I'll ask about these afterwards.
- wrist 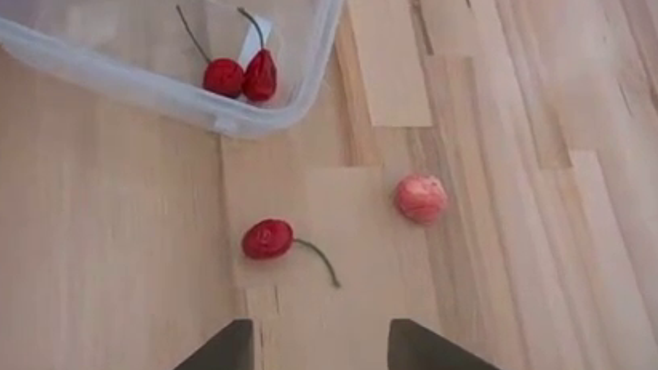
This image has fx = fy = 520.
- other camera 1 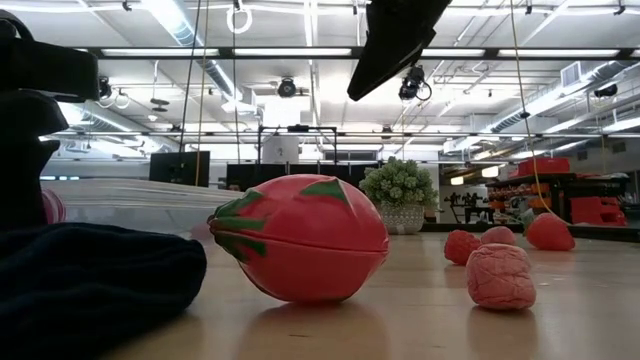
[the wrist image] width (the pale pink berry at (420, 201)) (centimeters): 2.8
